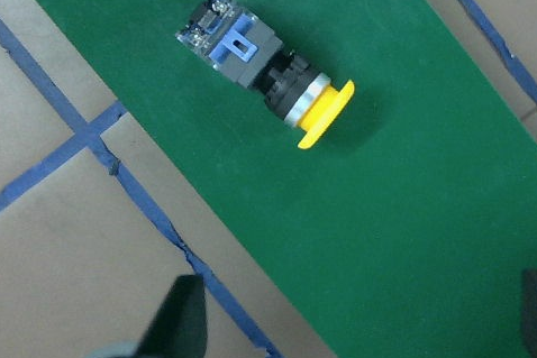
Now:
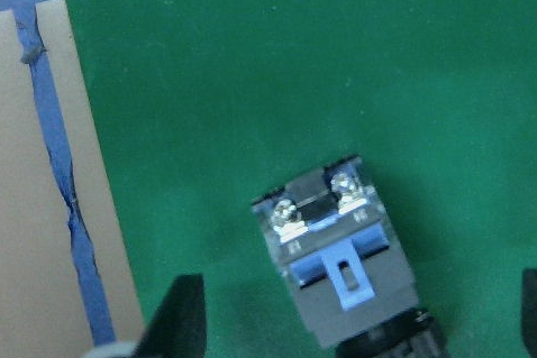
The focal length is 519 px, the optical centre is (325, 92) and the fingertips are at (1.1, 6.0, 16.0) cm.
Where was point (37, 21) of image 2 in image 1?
[106, 146]
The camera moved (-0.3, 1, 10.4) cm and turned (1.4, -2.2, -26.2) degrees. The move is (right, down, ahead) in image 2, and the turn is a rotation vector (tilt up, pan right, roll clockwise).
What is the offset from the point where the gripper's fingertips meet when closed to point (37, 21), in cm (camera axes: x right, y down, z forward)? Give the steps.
In image 1: (106, 146)
Lens distortion: small
With the camera's turn undone = (106, 146) rotated by (-1.4, 2.2, 26.2) degrees = (124, 61)
Shift in x = 124 − 37 = 87 px
Pixels from centre = 124 − 325 = -201 px
Depth = (focal length × move right − pixels from centre × move ahead) ÷ shift = (519 × (-0.3) − (-201) × 10.4) ÷ 87 = (-155.7 − (-2090.4)) ÷ 87 = 1934.7 ÷ 87 = 22.2 cm
Right of the camera = (x − centre x) × depth ÷ focal length = (37 − 325) × 22.2 ÷ 519 = -12.3 cm
Down from the camera = (y − centre y) × depth ÷ focal length = (21 − 92) × 22.2 ÷ 519 = -3.0 cm
From the fingertips = (right, down, depth) − fingertips = (-12.3, -3.0, 22.2) − (1.1, 6.0, 16.0) = (-13.4, -9.0, 6.2) cm
Would closing now pinch that exact spot? no
